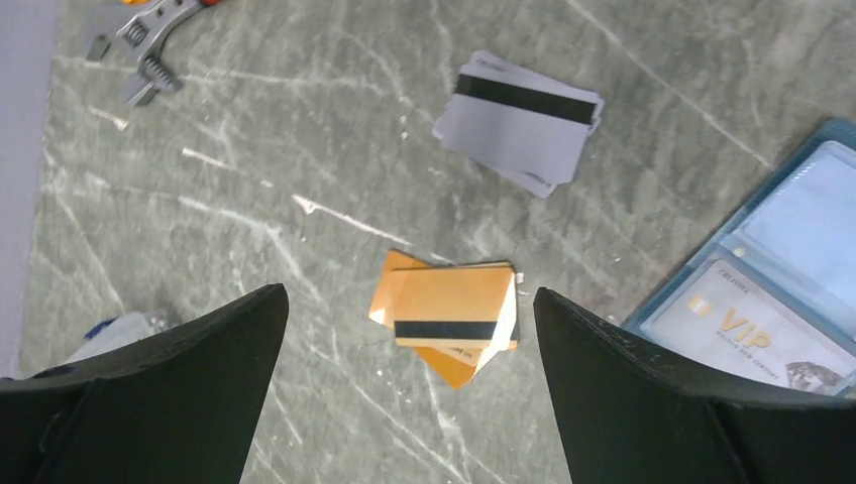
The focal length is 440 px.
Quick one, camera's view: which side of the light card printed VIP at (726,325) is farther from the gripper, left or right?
right
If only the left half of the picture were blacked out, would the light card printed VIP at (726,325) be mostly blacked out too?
no
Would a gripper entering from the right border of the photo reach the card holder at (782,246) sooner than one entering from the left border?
yes
